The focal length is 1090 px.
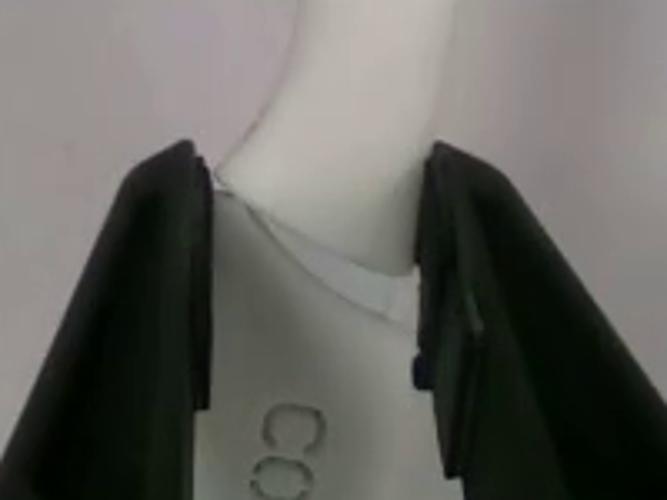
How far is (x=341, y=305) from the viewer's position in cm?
11.9

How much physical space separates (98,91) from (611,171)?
0.343 ft

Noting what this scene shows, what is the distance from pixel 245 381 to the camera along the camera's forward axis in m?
0.122

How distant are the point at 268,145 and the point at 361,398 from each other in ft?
0.102

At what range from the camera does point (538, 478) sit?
8.2 cm

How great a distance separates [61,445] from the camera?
8.3cm

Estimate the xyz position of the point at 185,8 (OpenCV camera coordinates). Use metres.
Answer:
(-0.031, -0.050, 0.221)

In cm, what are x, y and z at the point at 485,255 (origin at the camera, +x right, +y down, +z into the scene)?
(1.4, 0.0, 10.3)

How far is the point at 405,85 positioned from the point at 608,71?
4.94 inches

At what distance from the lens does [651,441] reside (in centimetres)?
8.7

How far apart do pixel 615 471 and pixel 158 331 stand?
0.127ft

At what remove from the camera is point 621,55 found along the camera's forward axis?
22.4 cm

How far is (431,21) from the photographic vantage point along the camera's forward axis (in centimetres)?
10.7

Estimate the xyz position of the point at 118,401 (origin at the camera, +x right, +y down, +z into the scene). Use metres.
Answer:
(-0.018, 0.012, 0.088)

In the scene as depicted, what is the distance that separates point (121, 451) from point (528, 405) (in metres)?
0.032

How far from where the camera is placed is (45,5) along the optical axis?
21.9cm

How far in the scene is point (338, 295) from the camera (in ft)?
0.389
